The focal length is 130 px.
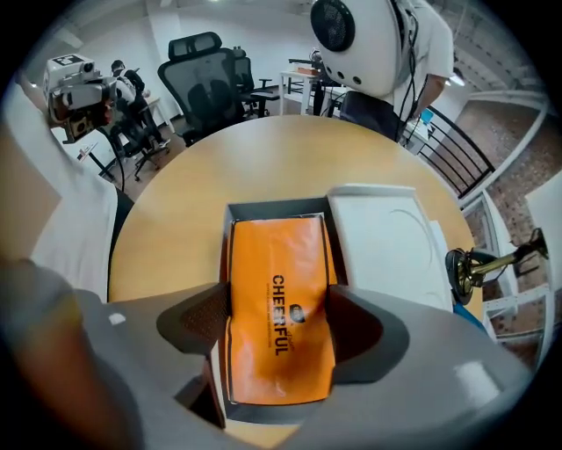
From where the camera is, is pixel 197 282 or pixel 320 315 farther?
pixel 197 282

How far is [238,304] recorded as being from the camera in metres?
0.112

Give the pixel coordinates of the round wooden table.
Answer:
(176, 203)

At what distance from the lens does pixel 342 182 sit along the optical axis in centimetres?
28.7

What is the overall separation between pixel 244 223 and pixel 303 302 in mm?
97

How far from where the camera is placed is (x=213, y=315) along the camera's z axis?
3.98 inches

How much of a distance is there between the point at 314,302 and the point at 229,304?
0.274 ft

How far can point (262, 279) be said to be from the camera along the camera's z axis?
118mm

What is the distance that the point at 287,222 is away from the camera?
0.133 meters

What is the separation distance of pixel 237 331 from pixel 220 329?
0.058ft

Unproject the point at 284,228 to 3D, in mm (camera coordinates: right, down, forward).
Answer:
(3, 6, 131)

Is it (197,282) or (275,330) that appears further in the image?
(197,282)

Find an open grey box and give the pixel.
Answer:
(273,210)

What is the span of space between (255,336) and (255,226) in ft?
0.361

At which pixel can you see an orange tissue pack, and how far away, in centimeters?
(279, 300), 11.4 centimeters

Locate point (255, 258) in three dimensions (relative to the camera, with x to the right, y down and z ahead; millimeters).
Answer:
(-24, 35, 123)

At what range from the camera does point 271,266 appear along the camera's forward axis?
0.400ft

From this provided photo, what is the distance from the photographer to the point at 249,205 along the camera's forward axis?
0.146 m

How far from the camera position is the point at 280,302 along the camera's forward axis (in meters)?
0.113
